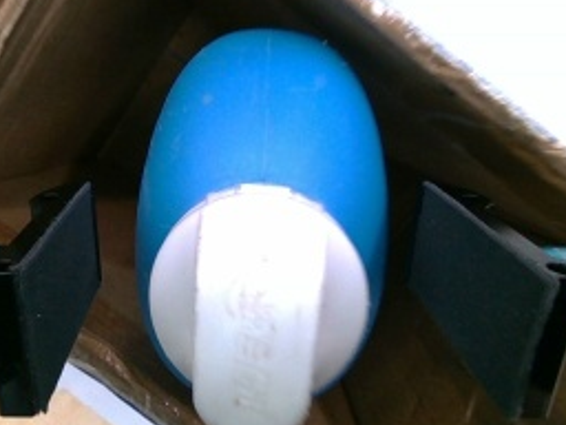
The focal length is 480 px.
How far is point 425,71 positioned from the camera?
10.0cm

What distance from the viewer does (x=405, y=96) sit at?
0.114 metres

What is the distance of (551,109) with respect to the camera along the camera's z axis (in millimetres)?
263

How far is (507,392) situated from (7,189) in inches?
5.47

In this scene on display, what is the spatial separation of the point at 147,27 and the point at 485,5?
0.559 ft

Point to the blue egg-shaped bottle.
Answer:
[261,173]

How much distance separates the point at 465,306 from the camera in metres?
0.089

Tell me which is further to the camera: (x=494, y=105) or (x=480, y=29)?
(x=480, y=29)

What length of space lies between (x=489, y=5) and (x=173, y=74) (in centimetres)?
16.2

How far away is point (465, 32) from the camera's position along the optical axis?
0.254 m

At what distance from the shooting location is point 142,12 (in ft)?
0.556

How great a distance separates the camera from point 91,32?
0.135m

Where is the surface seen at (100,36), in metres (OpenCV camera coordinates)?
(-0.058, -0.056, 0.144)

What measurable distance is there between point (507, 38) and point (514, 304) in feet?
0.716

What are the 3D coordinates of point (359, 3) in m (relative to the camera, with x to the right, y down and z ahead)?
(0.014, -0.041, 0.095)

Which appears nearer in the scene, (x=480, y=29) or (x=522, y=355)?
(x=522, y=355)

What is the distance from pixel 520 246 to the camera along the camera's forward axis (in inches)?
3.17

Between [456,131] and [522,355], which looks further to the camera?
[456,131]
